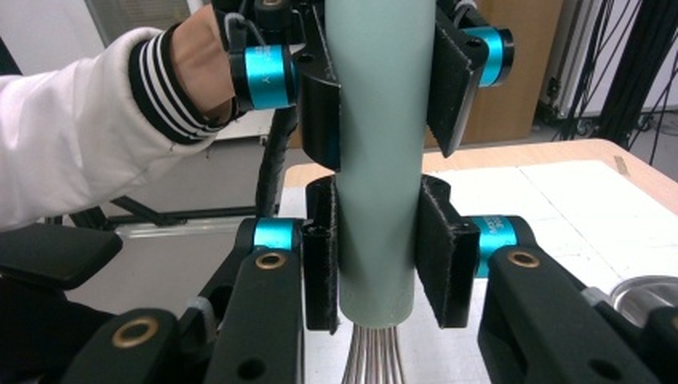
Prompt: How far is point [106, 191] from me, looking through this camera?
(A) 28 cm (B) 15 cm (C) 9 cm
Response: A

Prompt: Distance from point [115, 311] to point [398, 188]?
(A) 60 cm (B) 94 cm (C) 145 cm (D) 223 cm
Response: C

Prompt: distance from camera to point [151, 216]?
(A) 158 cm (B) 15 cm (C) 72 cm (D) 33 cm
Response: A

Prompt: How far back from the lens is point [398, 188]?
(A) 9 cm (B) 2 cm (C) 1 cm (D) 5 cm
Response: A

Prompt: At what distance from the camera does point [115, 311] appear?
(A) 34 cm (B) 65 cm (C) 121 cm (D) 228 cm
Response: C

